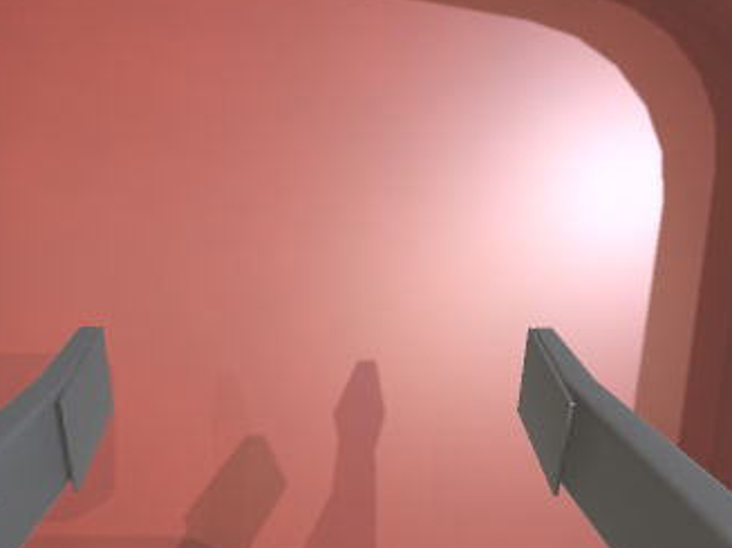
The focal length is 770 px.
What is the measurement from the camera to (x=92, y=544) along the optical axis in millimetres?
207

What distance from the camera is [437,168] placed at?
9.05 inches

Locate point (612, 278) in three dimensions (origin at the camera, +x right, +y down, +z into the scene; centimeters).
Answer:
(7.1, 0.2, 23.3)

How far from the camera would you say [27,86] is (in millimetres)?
218

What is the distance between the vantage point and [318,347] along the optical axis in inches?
8.66

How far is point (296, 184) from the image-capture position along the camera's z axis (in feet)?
0.736

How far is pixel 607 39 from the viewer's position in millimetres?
240

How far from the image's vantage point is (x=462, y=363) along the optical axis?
0.737ft

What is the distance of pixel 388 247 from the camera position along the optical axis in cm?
22.6
